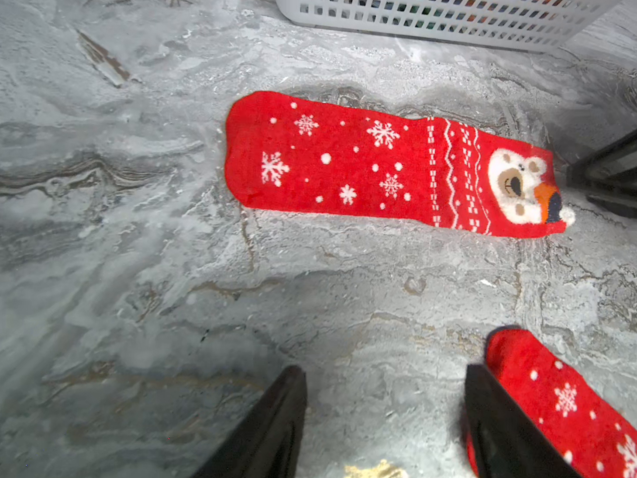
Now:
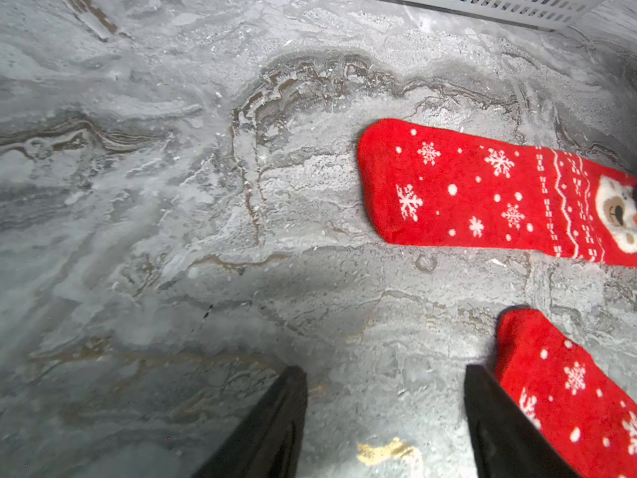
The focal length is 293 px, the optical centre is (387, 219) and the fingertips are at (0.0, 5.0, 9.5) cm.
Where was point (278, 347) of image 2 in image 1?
[269, 370]
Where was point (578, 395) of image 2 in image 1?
[570, 417]
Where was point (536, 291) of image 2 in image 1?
[526, 311]
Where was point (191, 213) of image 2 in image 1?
[191, 242]
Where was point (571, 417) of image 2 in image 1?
[563, 440]
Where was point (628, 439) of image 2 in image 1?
[624, 464]
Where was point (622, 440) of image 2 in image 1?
[617, 464]
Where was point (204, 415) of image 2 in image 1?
[199, 436]
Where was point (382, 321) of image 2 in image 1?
[371, 343]
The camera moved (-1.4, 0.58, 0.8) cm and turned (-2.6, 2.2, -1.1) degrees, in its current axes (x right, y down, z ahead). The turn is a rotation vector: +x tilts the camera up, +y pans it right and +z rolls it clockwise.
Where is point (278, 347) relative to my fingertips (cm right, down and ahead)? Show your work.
Same point in image 1: (269, 370)
Lens distortion: small
With the camera's turn undone = (269, 370) rotated by (2.6, -2.2, 1.1) degrees = (256, 353)
Disparity in x = 256 - 278 = -22 px
Pixels from centre = 256 - 387 = -131 px
Depth = (focal length * move right - pixels from centre * move ahead) / disparity = (293 * (-1.4) - (-131) * 0.8) / (-22) = (-410.2 - (-104.8)) / (-22) = -305.4 / (-22) = 13.9 cm
Right of the camera ~ -5.2 cm
Down from the camera ~ 5.7 cm
From the fingertips = (right, down, depth) - fingertips = (-5.2, 5.7, 13.9) - (0.0, 5.0, 9.5) = (-5.2, 0.7, 4.4) cm
Between the fingers? no
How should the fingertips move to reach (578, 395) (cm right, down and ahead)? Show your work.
Same point in image 1: (570, 417)
Lens distortion: small
With the camera's turn undone = (570, 417) rotated by (2.6, -2.2, 1.1) degrees = (546, 397)
Disparity in x = 546 - 578 = -32 px
Pixels from centre = 546 - 387 = 159 px
Depth = (focal length * move right - pixels from centre * move ahead) / disparity = (293 * (-1.4) - 159 * 0.8) / (-32) = (-410.2 - 127.2) / (-32) = -537.4 / (-32) = 16.8 cm
Right of the camera ~ 11.0 cm
Down from the camera ~ 9.5 cm
From the fingertips = (right, down, depth) - fingertips = (11.0, 9.5, 16.8) - (0.0, 5.0, 9.5) = (11.0, 4.5, 7.3) cm
Between the fingers? no
